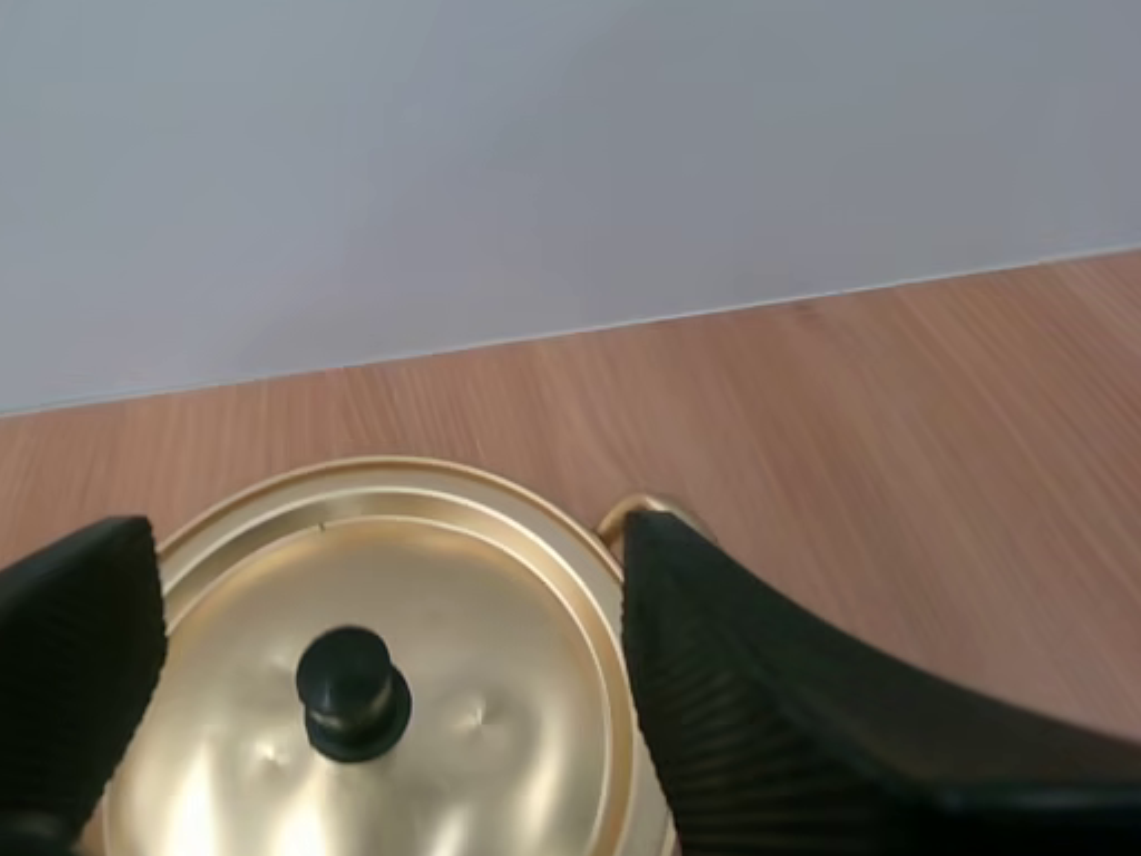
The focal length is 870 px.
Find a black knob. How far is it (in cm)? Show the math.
Location: (350, 689)
Endpoints: (331, 632), (373, 757)
Apparent size = sqrt((373 - 331)^2 + (757 - 632)^2) = 132 px
Physical size: about 3.4 cm
Distance from the camera = focal length * physical size / apparent size = 870 * 3.4 / 132 = 22.4 cm
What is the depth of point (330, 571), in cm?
26.3
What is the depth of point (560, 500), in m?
0.354
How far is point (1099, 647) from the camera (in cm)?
29.5
